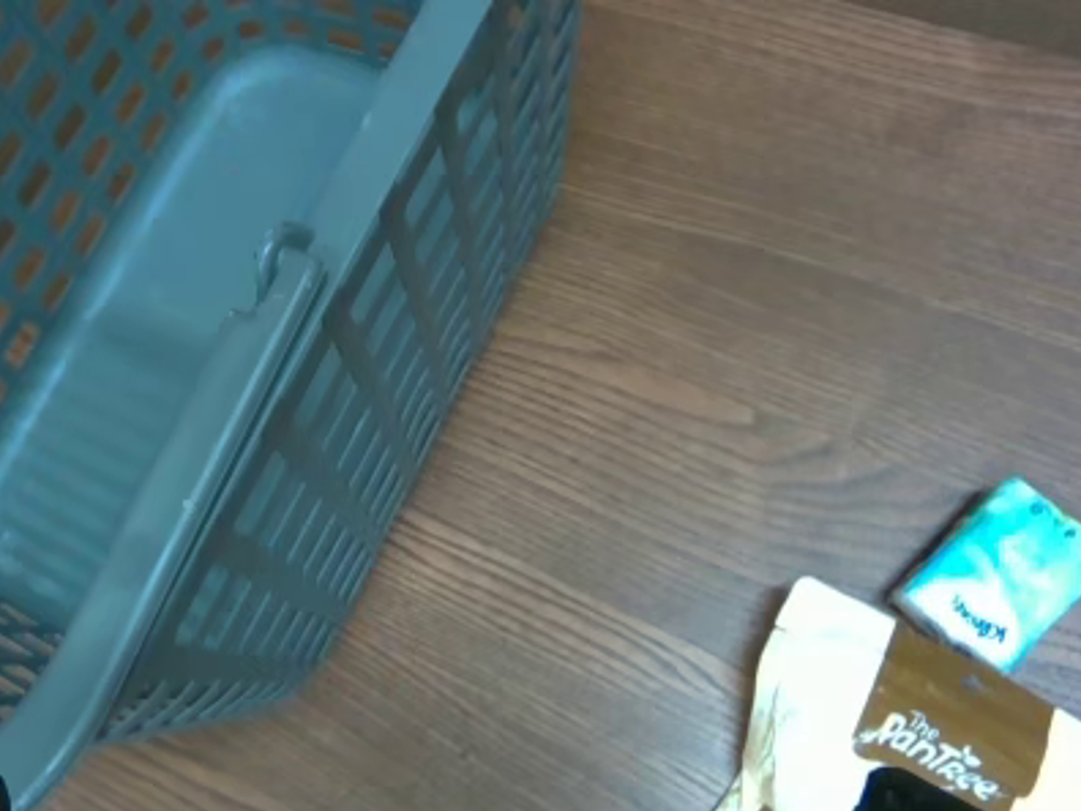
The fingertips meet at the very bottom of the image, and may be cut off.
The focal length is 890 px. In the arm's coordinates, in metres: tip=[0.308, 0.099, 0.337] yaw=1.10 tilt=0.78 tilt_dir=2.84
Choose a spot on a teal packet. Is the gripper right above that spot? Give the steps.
Teal packet: pixel (1019, 561)
Going straight down, the gripper lands at: (535, 784)
Gap right in the picture ≈ 0.210 m
Gap up in the picture ≈ 0.091 m
Picture right, in the arm's axes = (cos(yaw), sin(yaw)) = (cos(1.10), sin(1.10)) = (0.454, 0.891)
Picture up, in the arm's axes = (-sin(yaw), cos(yaw)) = (-0.891, 0.454)
Move = gap right × picture right + gap up × picture up = 0.210 × (0.454, 0.891) + 0.091 × (-0.891, 0.454) = (0.014, 0.228) m
Target = tip + move = (0.308, 0.099) + (0.014, 0.228) = (0.322, 0.327) m
Distance to move = √(0.014² + 0.228²) = 0.228 m
Lined up (within 0.02 m)? 0.228 ≥ 0.02, so no
